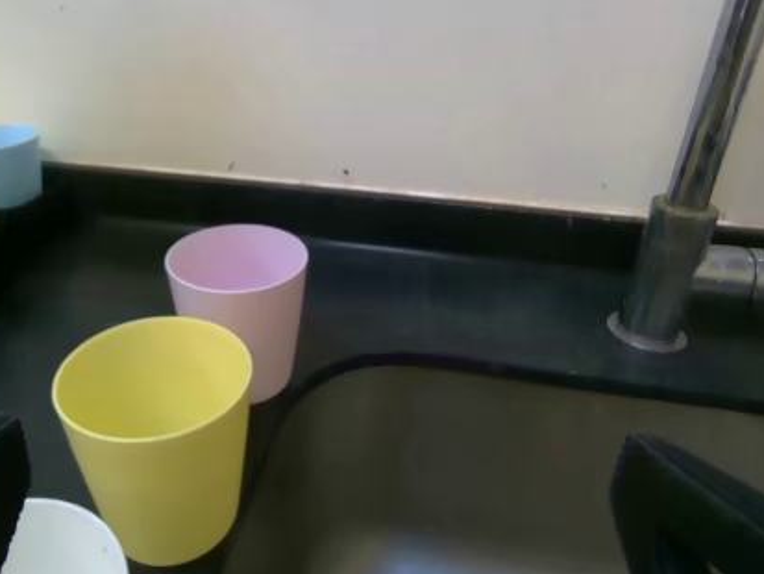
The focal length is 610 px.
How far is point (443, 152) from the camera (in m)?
0.470
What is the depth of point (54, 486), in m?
0.289
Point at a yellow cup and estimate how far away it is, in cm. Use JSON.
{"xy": [154, 380], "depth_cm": 26.8}
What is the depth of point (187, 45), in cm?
47.4
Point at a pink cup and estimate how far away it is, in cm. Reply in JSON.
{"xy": [237, 263], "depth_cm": 35.1}
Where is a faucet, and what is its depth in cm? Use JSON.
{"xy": [685, 263], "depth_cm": 35.5}
